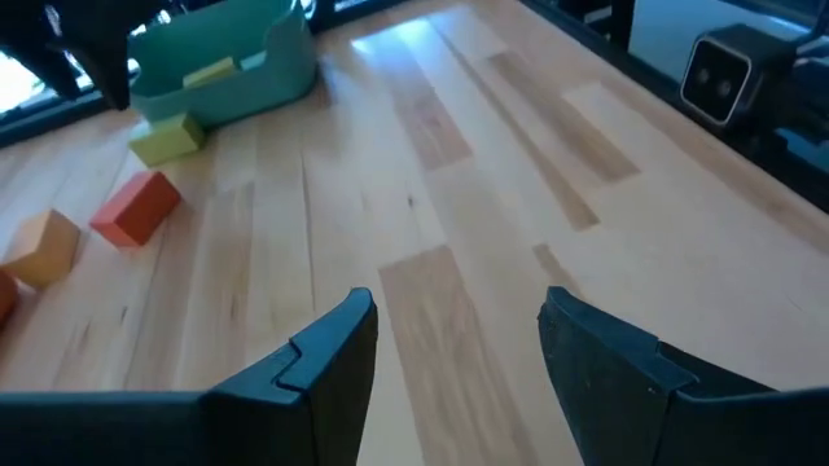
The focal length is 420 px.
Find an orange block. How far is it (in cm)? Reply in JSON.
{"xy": [134, 212], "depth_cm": 33.7}
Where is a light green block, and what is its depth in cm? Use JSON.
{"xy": [165, 140], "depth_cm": 41.6}
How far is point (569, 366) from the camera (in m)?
0.09
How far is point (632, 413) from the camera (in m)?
0.07
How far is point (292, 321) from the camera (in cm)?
25.3
